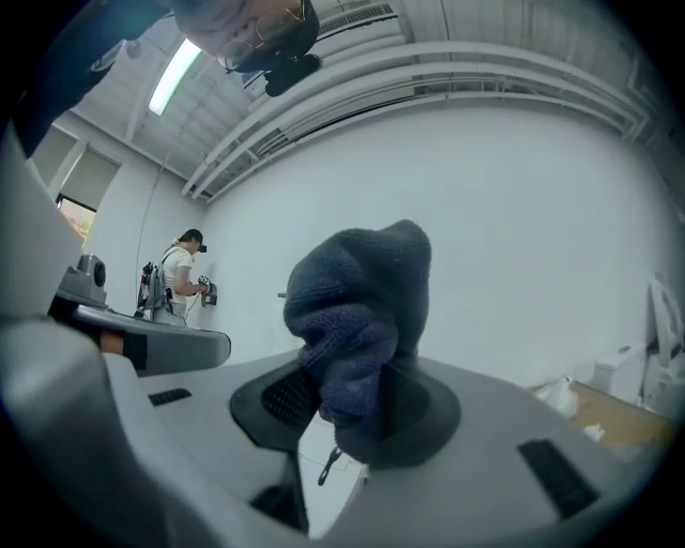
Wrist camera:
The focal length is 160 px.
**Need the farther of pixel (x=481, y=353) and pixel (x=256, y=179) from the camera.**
Pixel (x=256, y=179).

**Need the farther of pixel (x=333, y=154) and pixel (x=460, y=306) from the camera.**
Pixel (x=333, y=154).

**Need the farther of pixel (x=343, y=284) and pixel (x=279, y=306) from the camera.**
Pixel (x=279, y=306).

